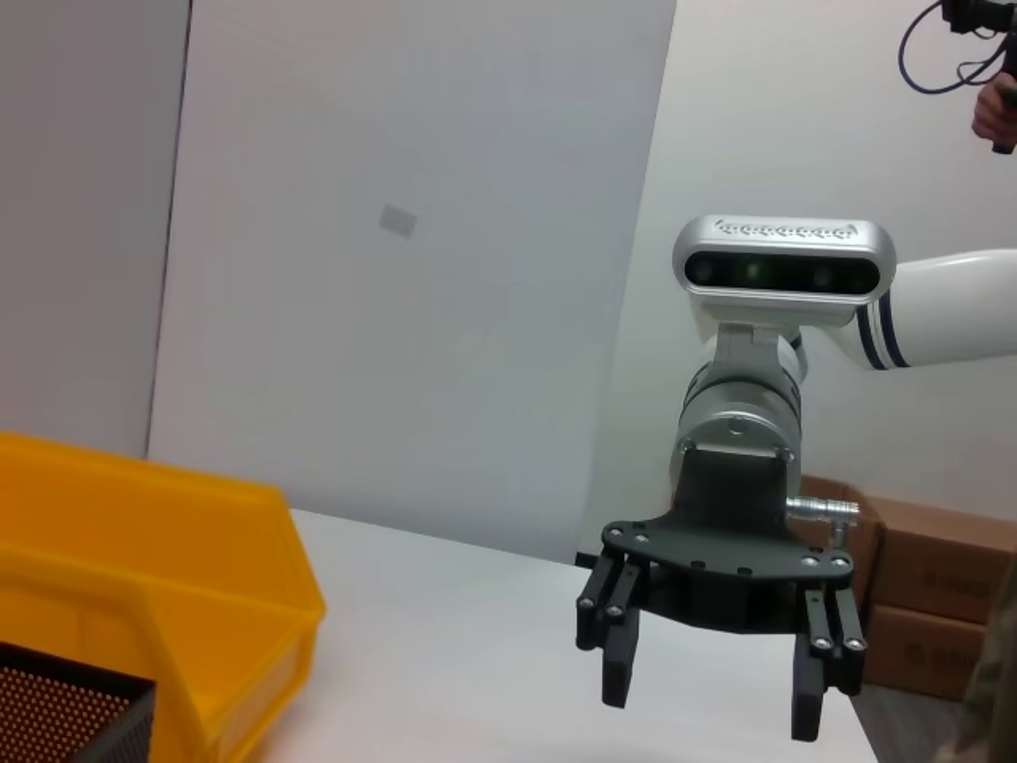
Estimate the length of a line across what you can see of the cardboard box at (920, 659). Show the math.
Real size ≈ 20.5 cm
Edges: (914, 690), (929, 615)
Size in the image = √((929 - 914)² + (690 - 615)²) = 76 px
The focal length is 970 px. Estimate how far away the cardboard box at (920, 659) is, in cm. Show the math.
Distance = focal length × real size / size in the image = 970 × 20.5 / 76 = 261.6 cm
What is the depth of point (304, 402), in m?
0.862
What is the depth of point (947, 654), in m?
2.513
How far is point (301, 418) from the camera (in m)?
0.865
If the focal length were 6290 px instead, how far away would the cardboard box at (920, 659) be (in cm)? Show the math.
Distance = focal length × real size / size in the image = 6290 × 20.5 / 76 = 1696.6 cm
